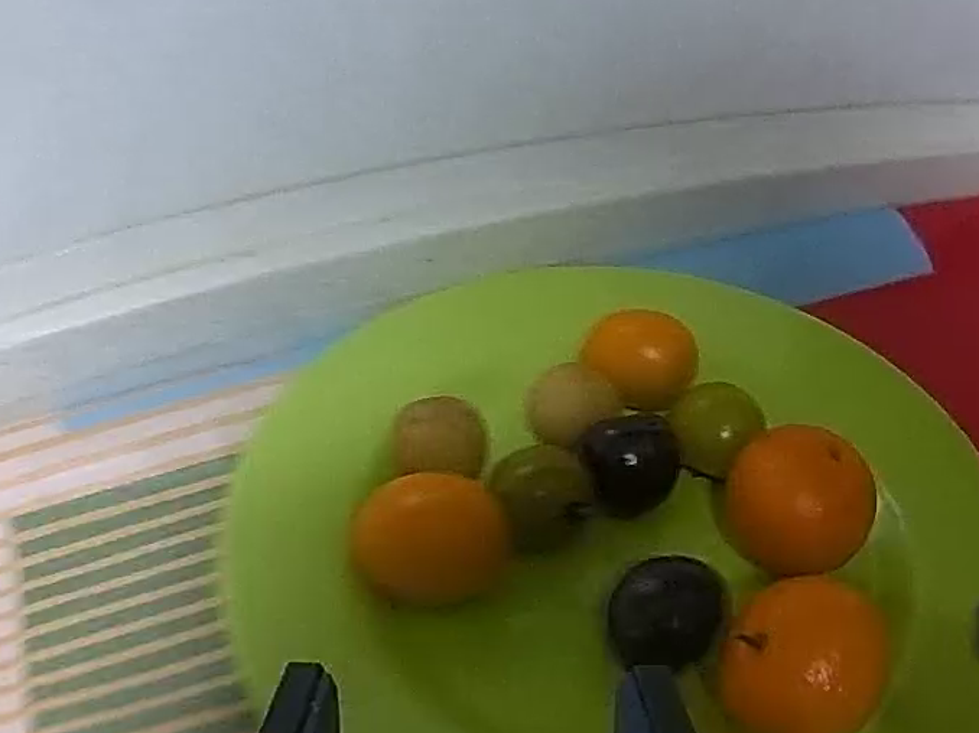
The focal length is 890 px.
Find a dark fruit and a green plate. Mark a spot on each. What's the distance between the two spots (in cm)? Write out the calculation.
Dark fruit: at (667, 608), depth ≈ 19.7 cm
Green plate: at (474, 712), depth ≈ 19.9 cm
Offset across the image ≈ 5.0 cm
Depth offset = 19.9 - 19.7 = 0.2 cm
Straight-line distance = √(offset across the image² + depth offset²) = √(5.0² + 0.2²) = 5.0 cm
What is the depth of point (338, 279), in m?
0.276
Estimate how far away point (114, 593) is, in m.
0.227
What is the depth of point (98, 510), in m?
0.244
